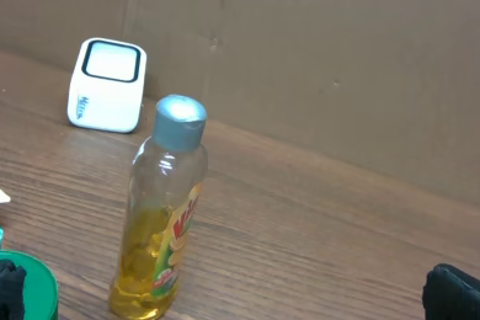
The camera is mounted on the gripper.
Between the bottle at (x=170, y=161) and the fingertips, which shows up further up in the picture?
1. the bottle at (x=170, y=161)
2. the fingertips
1
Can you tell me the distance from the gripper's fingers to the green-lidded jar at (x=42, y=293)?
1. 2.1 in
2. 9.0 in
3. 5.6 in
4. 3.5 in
3
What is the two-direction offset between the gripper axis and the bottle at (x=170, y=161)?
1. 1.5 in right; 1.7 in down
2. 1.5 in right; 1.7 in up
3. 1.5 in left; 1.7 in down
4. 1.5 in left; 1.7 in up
3
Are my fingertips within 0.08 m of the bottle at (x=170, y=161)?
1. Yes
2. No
2
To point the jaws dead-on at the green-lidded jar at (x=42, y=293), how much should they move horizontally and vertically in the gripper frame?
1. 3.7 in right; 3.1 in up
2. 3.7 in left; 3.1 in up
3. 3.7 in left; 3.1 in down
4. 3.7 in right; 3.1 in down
3
